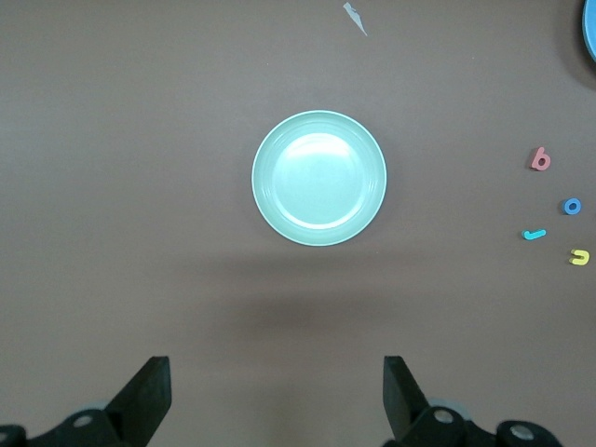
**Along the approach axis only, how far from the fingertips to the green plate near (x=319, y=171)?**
Still 39.6 centimetres.

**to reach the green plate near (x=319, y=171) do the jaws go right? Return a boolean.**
True

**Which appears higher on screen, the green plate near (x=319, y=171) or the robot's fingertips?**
The green plate near (x=319, y=171) is higher in the image.

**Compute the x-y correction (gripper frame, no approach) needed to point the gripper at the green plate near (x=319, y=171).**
It's 3.8 centimetres to the right and 11.3 centimetres up.

